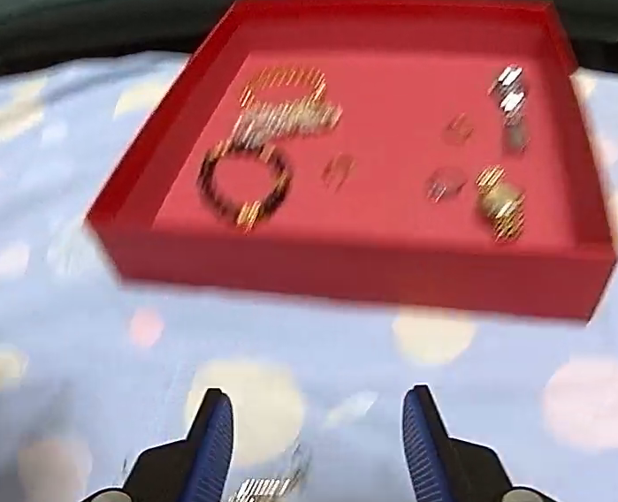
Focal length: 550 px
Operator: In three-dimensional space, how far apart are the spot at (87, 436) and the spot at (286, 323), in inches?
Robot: 4.2 inches
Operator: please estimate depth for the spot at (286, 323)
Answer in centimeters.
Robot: 24.9 centimeters
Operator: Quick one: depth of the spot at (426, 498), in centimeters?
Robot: 9.1 centimeters
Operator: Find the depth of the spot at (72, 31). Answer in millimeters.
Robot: 1009 millimeters
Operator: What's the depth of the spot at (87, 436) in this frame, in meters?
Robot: 0.224 meters
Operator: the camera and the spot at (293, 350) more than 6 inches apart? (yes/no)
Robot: yes
